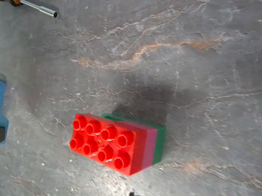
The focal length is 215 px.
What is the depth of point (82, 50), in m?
0.279
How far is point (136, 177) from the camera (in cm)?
21.9
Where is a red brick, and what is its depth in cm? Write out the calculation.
Location: (106, 142)
Endpoints: (71, 138), (154, 153)
Apparent size = √((154 − 71)² + (153 − 138)²) = 84 px
True size ≈ 7.3 cm
Depth = focal length × true size ÷ apparent size = 215 × 7.3 ÷ 84 = 18.7 cm
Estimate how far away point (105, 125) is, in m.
0.177
